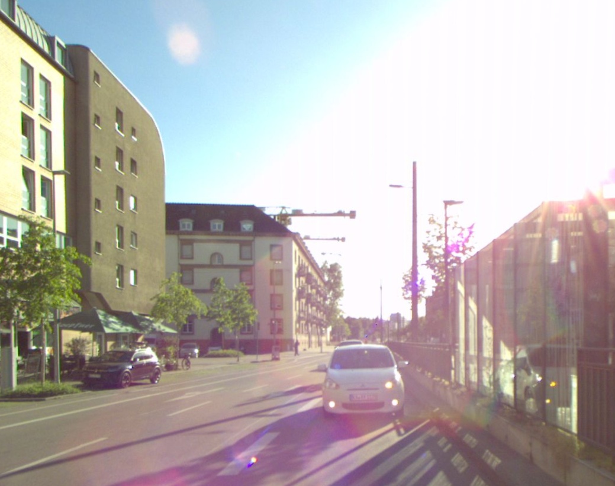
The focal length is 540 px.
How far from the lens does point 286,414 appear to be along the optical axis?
12.6 m

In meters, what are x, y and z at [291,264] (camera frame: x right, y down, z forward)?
(-1.75, 3.05, 70.93)

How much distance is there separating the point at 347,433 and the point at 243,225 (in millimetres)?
62956

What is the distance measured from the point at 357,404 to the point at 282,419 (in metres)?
2.34

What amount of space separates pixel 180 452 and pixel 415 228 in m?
19.1

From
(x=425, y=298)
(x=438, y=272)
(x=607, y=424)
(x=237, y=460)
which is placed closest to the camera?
(x=607, y=424)

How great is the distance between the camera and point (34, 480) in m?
7.05

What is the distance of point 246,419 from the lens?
38.7 feet

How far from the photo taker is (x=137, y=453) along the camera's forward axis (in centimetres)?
844

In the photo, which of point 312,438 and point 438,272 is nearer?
point 312,438

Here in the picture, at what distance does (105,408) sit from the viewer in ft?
51.2

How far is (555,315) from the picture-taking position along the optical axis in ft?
18.9

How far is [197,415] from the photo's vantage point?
12.9m

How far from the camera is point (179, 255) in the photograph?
231ft

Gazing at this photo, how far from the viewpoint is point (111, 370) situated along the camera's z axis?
21813 mm

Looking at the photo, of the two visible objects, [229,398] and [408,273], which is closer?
[229,398]

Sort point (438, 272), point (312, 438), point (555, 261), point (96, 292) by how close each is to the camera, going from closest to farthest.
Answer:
point (555, 261), point (312, 438), point (438, 272), point (96, 292)

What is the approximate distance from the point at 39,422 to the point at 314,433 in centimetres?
743

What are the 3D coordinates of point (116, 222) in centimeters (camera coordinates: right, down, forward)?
(-1276, -112, 3910)

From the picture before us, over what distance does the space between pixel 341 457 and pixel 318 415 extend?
4636mm

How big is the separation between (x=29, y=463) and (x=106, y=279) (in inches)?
1186

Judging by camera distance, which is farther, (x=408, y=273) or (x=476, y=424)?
(x=408, y=273)

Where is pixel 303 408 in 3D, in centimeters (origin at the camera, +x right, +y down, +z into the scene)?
(-9, 419, 1328)
